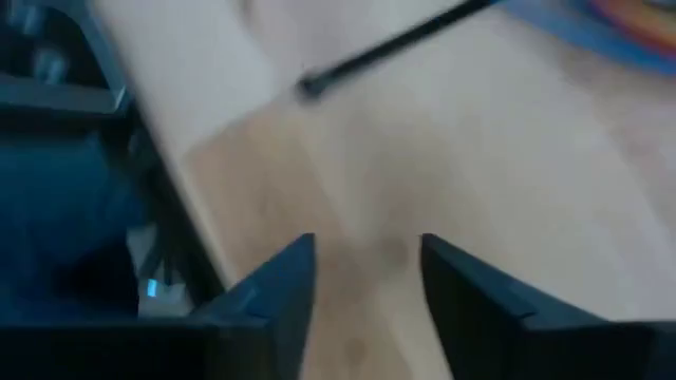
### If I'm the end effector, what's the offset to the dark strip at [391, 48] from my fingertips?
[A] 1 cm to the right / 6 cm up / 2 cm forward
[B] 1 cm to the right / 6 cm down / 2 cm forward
[A]

